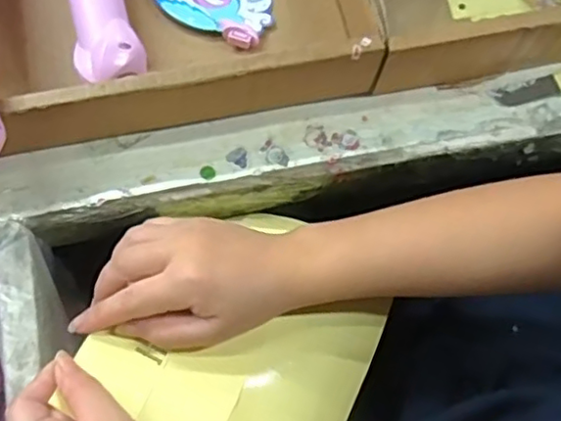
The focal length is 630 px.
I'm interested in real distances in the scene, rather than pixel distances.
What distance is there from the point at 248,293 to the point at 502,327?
0.24 meters

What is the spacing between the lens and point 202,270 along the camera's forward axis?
1.194 feet

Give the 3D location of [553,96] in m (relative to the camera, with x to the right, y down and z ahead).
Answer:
(0.193, -0.081, 0.477)

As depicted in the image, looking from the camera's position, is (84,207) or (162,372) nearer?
(162,372)

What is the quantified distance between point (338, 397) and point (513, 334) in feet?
0.56

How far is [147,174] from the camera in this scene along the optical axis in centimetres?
43.8

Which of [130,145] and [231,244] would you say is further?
[130,145]

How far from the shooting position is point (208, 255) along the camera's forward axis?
0.37 m

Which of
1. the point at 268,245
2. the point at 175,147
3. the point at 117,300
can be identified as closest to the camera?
the point at 117,300

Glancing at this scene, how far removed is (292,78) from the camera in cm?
42.4

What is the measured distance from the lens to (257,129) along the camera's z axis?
1.491ft

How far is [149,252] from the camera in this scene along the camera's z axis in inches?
14.77

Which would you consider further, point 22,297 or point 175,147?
point 175,147

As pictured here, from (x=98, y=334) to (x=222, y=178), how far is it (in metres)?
0.14

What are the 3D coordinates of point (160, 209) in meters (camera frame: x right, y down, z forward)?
(-0.085, -0.001, 0.434)

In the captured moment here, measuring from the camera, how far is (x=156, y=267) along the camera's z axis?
0.37 metres

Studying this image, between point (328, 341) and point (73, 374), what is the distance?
6.79 inches

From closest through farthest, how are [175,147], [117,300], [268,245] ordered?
[117,300], [268,245], [175,147]

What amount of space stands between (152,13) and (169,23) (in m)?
0.02

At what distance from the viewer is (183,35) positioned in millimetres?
469

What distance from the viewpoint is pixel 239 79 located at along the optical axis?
16.19 inches

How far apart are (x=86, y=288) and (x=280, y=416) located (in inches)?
10.96

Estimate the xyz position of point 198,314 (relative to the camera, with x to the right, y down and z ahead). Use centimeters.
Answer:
(-5.0, 6.3, 37.4)
